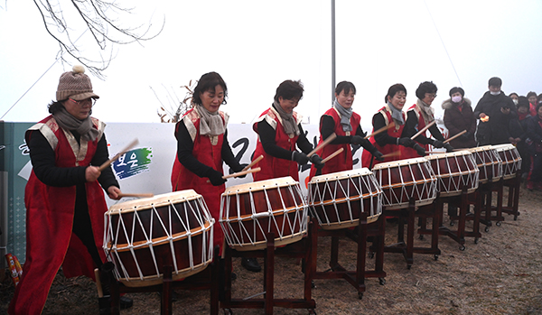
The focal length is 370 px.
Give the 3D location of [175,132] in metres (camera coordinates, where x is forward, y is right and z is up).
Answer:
(2.66, -0.68, 0.18)

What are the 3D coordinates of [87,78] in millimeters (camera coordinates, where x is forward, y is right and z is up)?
(2115, -1048, 453)

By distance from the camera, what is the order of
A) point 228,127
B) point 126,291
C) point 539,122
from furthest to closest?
point 539,122, point 228,127, point 126,291

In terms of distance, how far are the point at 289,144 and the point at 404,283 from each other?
4.80 feet

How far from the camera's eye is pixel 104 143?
2316 millimetres

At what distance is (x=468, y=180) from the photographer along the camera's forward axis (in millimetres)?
3693

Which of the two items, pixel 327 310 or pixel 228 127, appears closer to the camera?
pixel 327 310

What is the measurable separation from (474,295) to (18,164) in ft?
11.9

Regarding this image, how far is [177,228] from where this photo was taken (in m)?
1.81

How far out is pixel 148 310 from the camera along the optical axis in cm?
256

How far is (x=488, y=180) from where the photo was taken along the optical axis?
4.38 m

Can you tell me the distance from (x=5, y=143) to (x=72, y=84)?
128 cm

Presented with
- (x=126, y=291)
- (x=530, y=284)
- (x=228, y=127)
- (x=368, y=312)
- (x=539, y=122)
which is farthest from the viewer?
(x=539, y=122)

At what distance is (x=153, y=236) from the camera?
177 cm

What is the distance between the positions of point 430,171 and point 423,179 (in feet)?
0.88

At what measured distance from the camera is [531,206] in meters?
5.95

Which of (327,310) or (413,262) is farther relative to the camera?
(413,262)

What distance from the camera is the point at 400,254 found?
3744mm

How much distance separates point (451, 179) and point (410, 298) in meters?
1.41

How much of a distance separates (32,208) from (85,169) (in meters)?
0.45

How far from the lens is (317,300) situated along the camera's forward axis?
2693 mm

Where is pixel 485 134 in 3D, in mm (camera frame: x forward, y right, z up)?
(6539, 3782, 414)

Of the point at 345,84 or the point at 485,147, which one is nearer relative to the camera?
the point at 345,84
